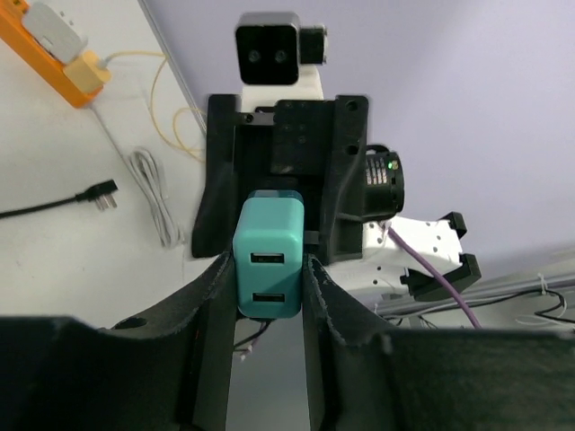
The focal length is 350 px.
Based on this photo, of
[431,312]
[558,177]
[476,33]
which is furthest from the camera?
[431,312]

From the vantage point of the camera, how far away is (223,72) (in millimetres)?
791

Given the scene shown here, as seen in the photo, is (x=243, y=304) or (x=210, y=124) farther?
(x=210, y=124)

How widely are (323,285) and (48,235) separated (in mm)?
438

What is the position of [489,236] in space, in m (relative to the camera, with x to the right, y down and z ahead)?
(0.436, 0.040, 0.750)

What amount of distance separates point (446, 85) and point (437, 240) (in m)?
0.38

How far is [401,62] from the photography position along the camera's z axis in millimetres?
675

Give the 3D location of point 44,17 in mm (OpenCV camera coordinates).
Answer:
(-297, -246, 427)

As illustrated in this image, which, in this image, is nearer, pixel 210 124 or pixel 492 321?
pixel 210 124

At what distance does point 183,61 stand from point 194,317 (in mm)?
855

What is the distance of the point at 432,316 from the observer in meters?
0.84

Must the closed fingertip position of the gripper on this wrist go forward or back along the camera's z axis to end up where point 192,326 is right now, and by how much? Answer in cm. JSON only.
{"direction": "back", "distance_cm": 7.5}

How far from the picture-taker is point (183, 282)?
600mm

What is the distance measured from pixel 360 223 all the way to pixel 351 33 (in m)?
0.60

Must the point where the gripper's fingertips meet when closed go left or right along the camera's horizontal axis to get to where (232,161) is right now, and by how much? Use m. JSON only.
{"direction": "left", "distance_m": 0.025}

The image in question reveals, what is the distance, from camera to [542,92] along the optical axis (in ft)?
2.05

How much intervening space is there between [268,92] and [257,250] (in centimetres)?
15.6

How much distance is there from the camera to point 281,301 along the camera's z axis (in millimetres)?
92

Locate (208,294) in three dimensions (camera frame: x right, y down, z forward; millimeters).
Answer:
(-21, 21, 96)

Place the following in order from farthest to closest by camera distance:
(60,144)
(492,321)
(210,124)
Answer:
(492,321) → (60,144) → (210,124)

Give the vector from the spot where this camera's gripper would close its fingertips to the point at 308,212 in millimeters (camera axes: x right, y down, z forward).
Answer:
(21, -21, 87)

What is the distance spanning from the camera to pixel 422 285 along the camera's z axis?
1.609 feet

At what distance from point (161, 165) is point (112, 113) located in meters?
0.11

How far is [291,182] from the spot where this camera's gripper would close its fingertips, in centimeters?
8.8

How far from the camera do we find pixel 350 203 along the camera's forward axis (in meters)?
0.21

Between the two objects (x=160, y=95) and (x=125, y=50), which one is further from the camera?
(x=160, y=95)

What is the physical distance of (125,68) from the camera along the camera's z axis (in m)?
0.62
